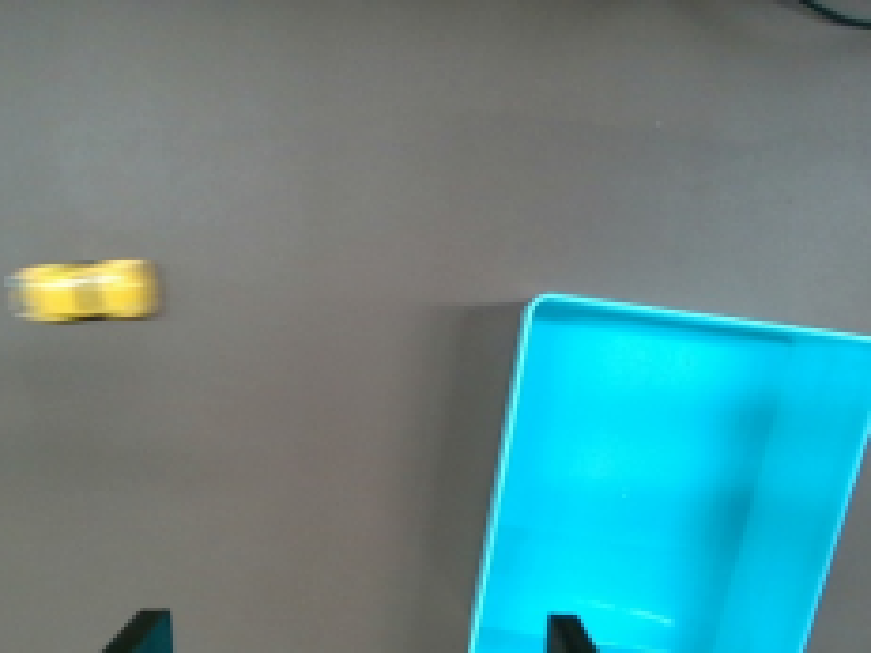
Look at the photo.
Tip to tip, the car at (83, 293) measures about 13.7 centimeters.
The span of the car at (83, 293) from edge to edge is 4.5 centimeters.
